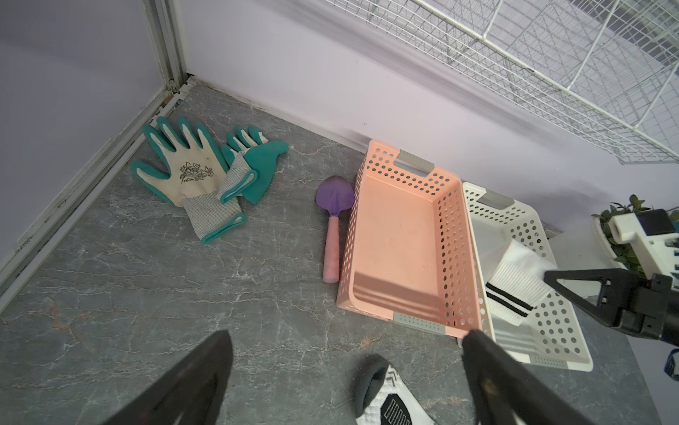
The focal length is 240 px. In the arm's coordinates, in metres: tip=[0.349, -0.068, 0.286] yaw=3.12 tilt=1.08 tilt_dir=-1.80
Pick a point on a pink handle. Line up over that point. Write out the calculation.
Pink handle: at (331, 221)
Where the gripper would land: (267, 365)
Error right in the picture ≈ 0.073 m
Error up in the picture ≈ 0.198 m
Picture right, in the arm's axes = (cos(yaw), sin(yaw)) = (cos(3.12), sin(3.12)) = (-1.000, 0.022)
Picture up, in the arm's axes = (-sin(yaw), cos(yaw)) = (-0.022, -1.000)
Move = error right · picture right + error up · picture up = 0.073 · (-1.000, 0.022) + 0.198 · (-0.022, -1.000) = (-0.077, -0.196) m
New position = tip + move = (0.349, -0.068) + (-0.077, -0.196) = (0.272, -0.264) m
Length of the move = √((-0.077)² + (-0.196)²) = 0.211 m
Lined up before the move (within 0.02 m)? 0.211 ≥ 0.02, so no
